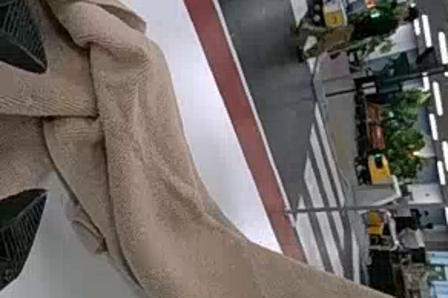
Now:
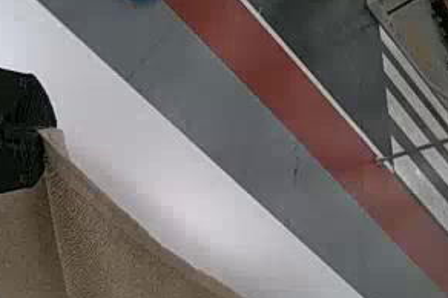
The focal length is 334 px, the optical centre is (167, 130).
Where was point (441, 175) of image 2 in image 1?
[326, 246]
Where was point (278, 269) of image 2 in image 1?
[226, 182]
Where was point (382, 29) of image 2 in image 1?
[318, 107]
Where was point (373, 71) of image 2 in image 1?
[302, 136]
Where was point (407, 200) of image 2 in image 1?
[297, 255]
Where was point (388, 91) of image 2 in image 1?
[309, 160]
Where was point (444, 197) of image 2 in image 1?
[323, 265]
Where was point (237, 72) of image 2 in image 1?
hidden
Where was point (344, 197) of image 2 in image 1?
hidden
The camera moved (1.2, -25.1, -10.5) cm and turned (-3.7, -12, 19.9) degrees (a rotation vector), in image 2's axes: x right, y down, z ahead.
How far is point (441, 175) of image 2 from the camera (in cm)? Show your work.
In image 1: (326, 246)
Lens distortion: small
Corrected for the turn = (326, 246) rotated by (3.7, 12, -19.9) degrees = (450, 156)
Parallax in y = 156 - 175 = -19 px
Pixels from centre = 156 - 130 = 26 px
Depth = (focal length × move down - pixels from centre × move ahead) / parallax = (334 × (-25.1) - 26 × (-10.5)) / (-19) = (-8383.4 - (-273)) / (-19) = -8110.4 / (-19) = 426.9 cm
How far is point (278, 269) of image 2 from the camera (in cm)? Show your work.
In image 1: (226, 182)
Lens distortion: small
Corrected for the turn = (226, 182) rotated by (3.7, 12, -19.9) degrees = (312, 126)
Parallax in y = 126 - 269 = -143 px
Pixels from centre = 126 - 130 = -4 px
Depth = (focal length × move down - pixels from centre × move ahead) / parallax = (334 × (-25.1) - (-4) × (-10.5)) / (-143) = (-8383.4 - 42) / (-143) = -8425.4 / (-143) = 58.9 cm
